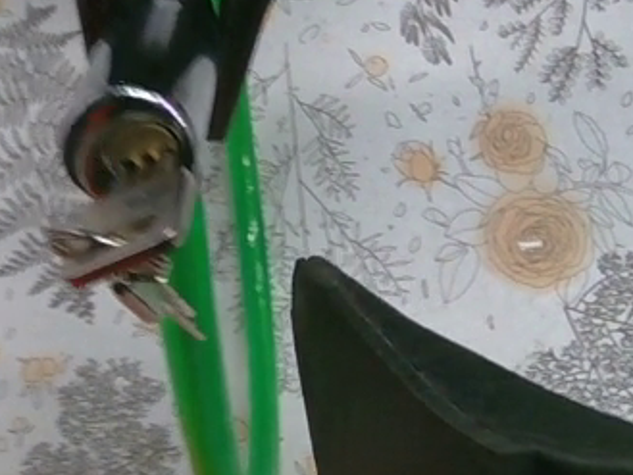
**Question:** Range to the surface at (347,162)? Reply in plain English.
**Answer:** From the lens, the surface at (347,162) is about 14.6in away.

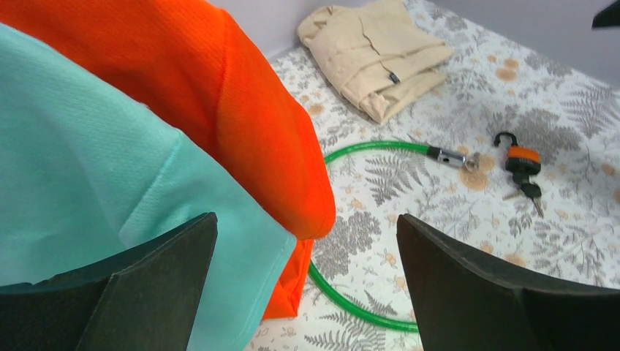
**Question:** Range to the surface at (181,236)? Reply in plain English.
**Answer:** From the lens, the surface at (181,236) is about 4.3in away.

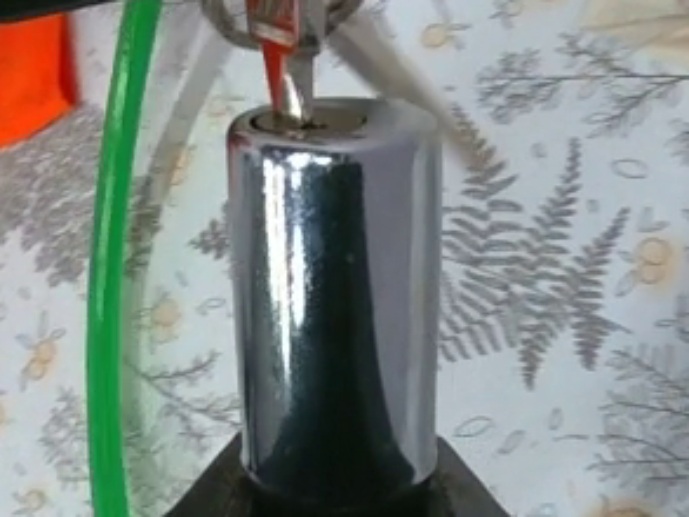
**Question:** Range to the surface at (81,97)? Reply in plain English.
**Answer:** From the lens, the surface at (81,97) is about 16.6in away.

